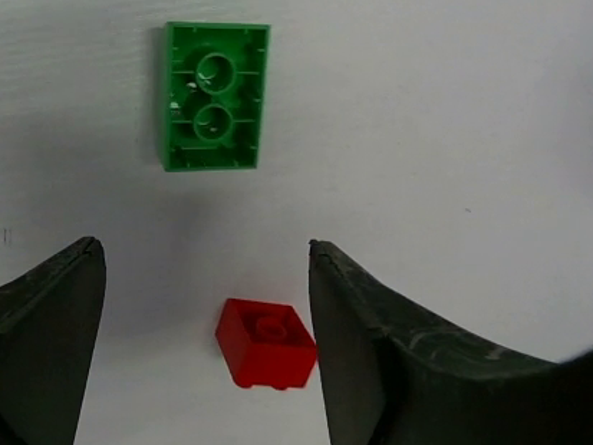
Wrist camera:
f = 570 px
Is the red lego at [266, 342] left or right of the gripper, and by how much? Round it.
2 cm right
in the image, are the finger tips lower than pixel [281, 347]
no
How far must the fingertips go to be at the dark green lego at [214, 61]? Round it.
approximately 6 cm
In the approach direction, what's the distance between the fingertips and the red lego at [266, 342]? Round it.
approximately 1 cm
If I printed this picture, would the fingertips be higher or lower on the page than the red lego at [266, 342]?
higher
